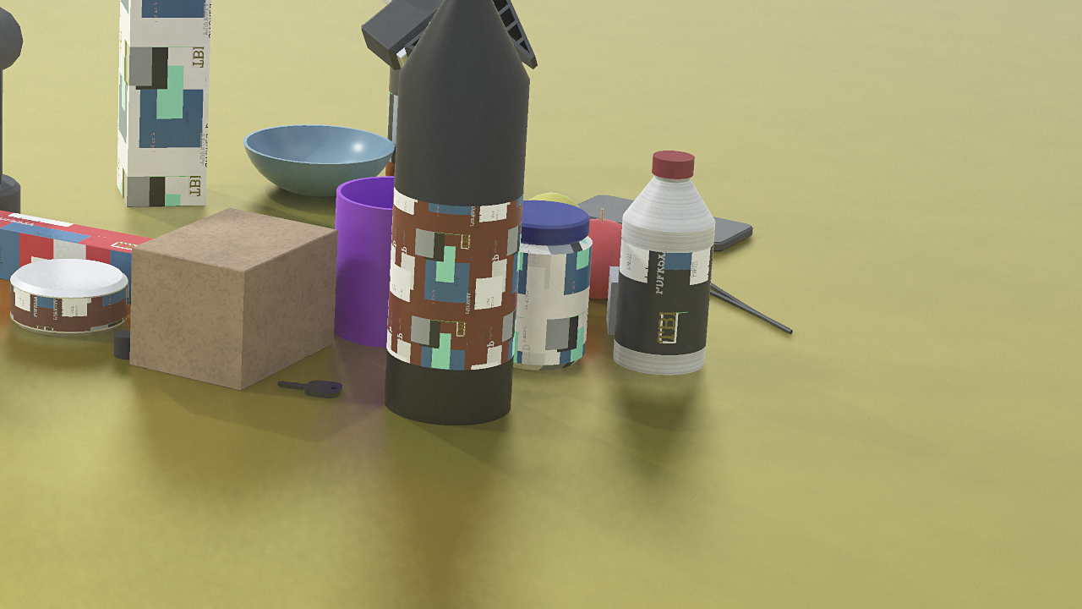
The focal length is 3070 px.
Q1. Depth check: which is nearer the camera, the can at (68, 297) or the bowl at (316, 156)? Reply in plain English.
A1. The can sits closer.

Q2. Based on this photo, what's the distance between the can at (68, 297) and the cap at (122, 344)? Reply in plain English.
A2. Just about 0.2 feet.

Q3. Could you estimate how far the spot at (710, 567) is from the camera? Reply in plain English.
A3. About 6.1 feet from the camera.

Q4. How far back from the lens is the spot at (1015, 171)? Reply in plain English.
A4. Maybe 9.2 feet.

Q5. Need depth of the jar at (552, 286) from the camera. Reply in plain English.
A5. The jar at (552, 286) sits about 7.2 feet away.

Q6. I'd like to know the distance between the spot at (1015, 171) and the bowl at (316, 156). Reply in plain English.
A6. 2.1 feet or so.

